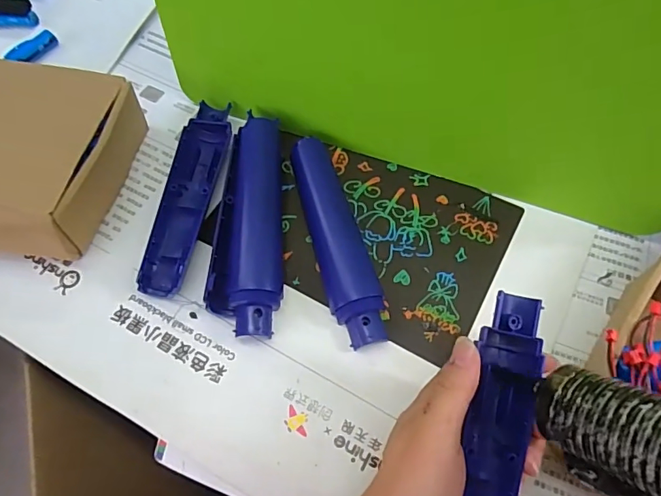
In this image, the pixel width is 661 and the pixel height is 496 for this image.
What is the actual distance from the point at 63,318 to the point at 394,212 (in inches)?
9.94

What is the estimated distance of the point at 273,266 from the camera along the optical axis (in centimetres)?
34.1

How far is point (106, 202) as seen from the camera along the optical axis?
37.2cm

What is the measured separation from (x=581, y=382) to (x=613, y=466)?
0.035 meters

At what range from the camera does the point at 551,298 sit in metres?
0.339

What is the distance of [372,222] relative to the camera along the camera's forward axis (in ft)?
1.209

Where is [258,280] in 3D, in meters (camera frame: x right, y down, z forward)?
(-0.049, 0.022, 0.329)

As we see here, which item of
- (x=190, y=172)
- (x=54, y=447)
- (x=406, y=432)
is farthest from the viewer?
(x=54, y=447)

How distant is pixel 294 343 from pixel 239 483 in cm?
9.2

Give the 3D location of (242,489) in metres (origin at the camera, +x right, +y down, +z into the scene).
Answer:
(-0.054, 0.147, 0.291)

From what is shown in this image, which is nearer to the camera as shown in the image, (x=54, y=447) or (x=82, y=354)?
(x=82, y=354)

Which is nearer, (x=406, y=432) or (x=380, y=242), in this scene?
(x=406, y=432)

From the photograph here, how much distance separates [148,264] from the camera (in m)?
0.342

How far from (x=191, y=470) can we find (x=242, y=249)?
5.70 inches

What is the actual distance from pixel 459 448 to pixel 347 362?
0.341ft

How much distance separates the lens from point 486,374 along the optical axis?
0.842 ft

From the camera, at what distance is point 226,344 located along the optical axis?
0.328m

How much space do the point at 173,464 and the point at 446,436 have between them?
0.178 meters

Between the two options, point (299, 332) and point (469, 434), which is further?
point (299, 332)

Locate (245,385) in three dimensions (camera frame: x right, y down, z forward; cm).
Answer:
(-5.6, 9.0, 31.6)

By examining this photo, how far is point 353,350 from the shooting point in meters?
0.325

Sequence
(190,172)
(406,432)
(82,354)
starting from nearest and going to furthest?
(406,432) < (82,354) < (190,172)

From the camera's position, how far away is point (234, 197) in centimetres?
35.4
